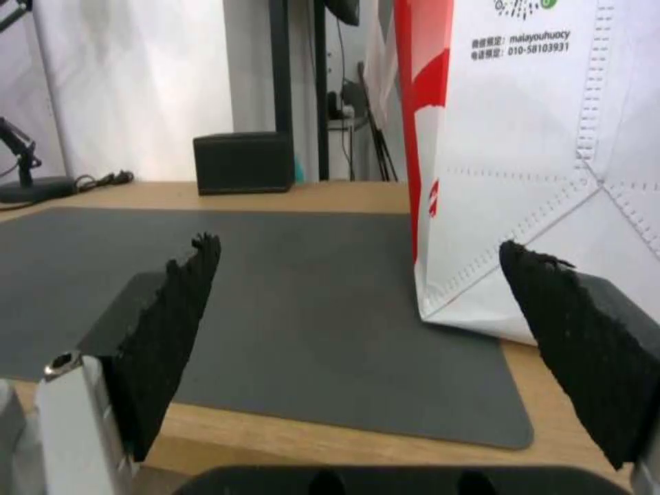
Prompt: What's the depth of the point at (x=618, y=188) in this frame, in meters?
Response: 0.205

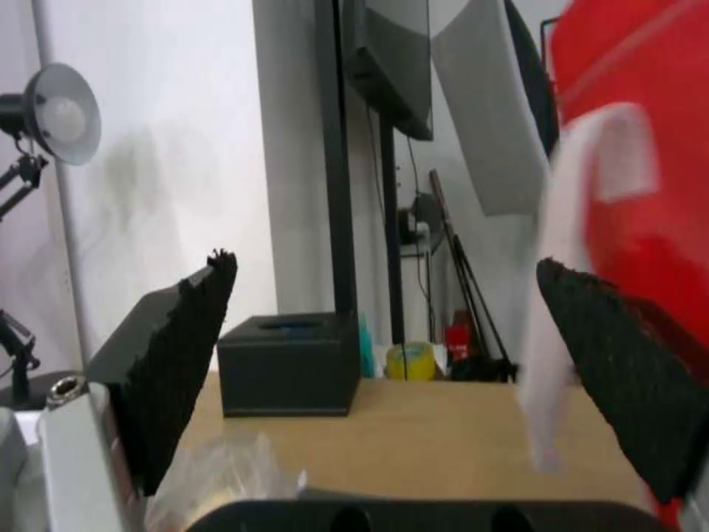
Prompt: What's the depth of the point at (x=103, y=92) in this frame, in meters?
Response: 0.784

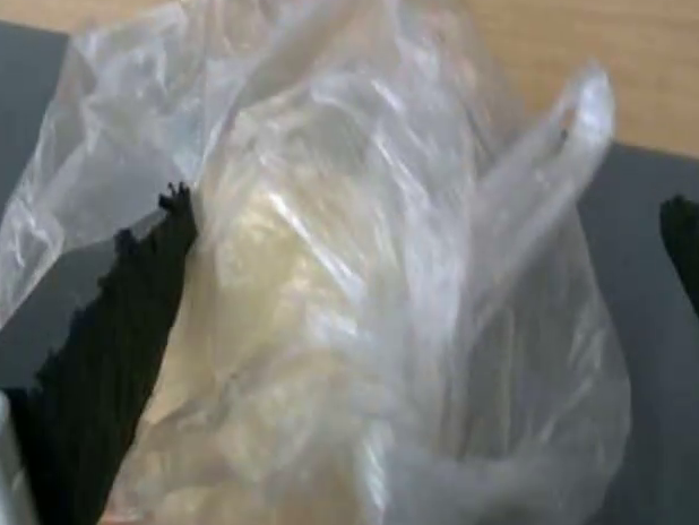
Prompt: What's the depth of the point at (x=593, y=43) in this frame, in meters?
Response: 0.215

